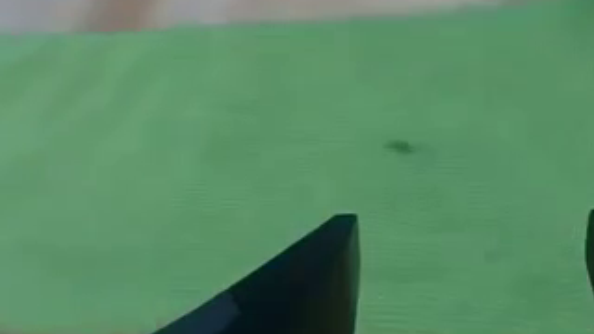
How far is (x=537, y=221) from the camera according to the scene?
0.208 m

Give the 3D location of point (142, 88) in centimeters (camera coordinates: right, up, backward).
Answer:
(-7.2, 3.8, -30.6)

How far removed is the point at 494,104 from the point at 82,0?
9.63 inches

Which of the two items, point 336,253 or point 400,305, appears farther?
point 400,305

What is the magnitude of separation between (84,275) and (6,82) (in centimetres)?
13.6

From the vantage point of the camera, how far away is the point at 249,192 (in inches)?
9.97

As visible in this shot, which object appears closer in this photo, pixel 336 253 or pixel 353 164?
pixel 336 253

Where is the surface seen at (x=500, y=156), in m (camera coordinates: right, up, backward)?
(0.079, 0.004, -0.226)

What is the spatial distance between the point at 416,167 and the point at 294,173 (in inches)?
1.99

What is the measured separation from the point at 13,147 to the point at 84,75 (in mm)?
47

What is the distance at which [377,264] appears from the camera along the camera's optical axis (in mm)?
219

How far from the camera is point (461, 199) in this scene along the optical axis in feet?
0.726

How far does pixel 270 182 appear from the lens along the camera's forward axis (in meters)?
0.252

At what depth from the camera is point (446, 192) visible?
0.225 m

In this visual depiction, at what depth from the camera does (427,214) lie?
0.223 meters

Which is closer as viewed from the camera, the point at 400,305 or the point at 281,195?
the point at 400,305

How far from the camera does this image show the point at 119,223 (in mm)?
265

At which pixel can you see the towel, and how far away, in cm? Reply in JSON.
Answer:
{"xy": [262, 173], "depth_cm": 25.6}
